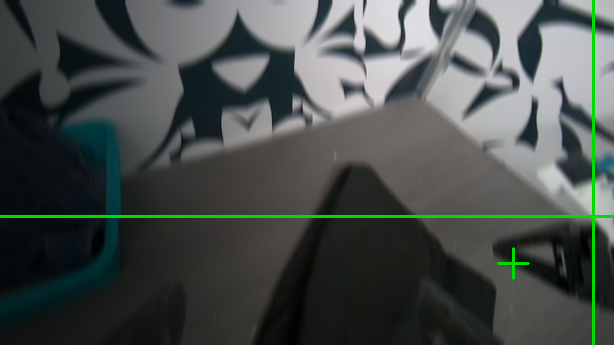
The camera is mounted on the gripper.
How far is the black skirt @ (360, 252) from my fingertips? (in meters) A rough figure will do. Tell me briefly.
About 0.36 metres straight-line.
